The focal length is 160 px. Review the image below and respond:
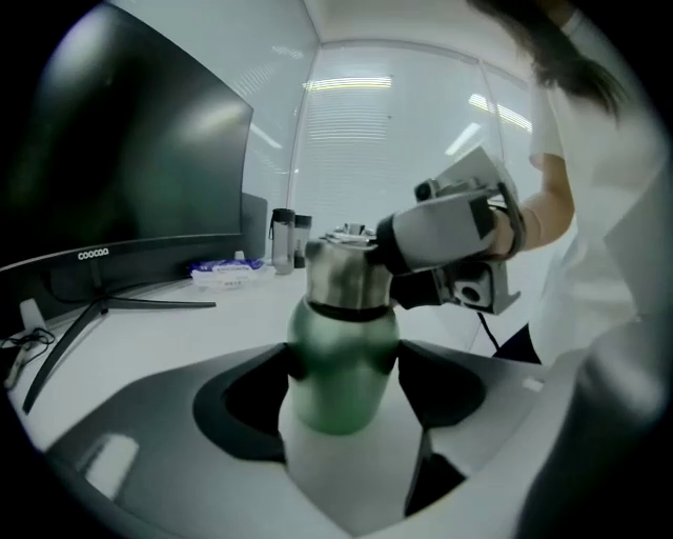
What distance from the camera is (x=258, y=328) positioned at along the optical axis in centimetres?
20.1

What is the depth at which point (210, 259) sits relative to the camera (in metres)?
0.364

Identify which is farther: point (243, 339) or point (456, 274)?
point (243, 339)

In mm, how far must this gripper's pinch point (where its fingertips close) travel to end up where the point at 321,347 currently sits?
34

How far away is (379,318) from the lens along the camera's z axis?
0.086m

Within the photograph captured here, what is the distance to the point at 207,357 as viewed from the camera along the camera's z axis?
0.130 m

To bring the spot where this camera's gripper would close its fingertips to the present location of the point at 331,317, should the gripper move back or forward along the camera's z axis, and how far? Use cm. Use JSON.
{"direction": "back", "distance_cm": 2.8}

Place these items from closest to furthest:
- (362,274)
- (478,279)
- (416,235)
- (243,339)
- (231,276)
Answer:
(416,235)
(362,274)
(478,279)
(243,339)
(231,276)

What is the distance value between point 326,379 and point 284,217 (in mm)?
434

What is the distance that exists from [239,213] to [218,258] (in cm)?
15.8

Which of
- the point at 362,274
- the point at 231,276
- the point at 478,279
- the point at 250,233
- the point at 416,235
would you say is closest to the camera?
the point at 416,235

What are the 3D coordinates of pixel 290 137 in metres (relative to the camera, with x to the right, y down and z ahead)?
(-0.252, -0.693, 0.686)

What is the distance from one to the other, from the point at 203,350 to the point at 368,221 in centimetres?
76.8

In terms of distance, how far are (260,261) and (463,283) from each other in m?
0.457

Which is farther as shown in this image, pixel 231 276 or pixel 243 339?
pixel 231 276

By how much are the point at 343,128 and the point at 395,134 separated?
27.5 cm

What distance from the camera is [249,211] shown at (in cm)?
48.8

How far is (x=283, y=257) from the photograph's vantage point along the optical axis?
0.465 meters

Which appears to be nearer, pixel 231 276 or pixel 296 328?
pixel 296 328

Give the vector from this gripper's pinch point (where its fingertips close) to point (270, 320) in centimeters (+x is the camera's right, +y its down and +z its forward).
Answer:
(-11.3, 3.0, 11.9)

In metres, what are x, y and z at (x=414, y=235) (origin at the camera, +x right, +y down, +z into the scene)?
(0.026, -0.011, 0.050)

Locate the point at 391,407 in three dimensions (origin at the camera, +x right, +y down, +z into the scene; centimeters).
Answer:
(4.7, 12.3, 10.7)

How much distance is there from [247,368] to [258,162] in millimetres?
721

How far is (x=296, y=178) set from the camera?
0.785 meters

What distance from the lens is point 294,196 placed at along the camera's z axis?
2.655 feet

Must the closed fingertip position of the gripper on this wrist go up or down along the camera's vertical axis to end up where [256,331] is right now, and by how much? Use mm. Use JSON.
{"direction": "down", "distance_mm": 35}

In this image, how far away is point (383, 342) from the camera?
0.086 metres
